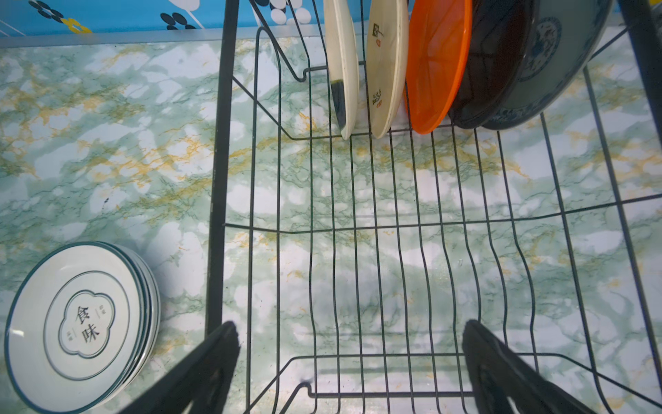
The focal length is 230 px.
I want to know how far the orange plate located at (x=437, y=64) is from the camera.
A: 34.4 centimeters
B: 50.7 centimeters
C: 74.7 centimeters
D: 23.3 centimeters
D

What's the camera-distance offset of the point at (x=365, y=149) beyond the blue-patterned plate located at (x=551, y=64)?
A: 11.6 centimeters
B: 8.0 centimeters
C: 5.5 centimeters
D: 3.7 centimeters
A

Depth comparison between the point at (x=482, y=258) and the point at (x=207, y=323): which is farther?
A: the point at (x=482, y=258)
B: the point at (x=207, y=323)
A

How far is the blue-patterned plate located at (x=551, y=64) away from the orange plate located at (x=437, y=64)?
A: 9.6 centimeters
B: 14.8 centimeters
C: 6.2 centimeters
A

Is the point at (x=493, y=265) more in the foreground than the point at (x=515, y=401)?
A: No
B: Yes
A

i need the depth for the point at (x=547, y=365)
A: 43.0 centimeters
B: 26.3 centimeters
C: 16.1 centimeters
B

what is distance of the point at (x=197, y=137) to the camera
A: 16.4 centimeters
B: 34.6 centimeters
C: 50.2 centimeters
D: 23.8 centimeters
B

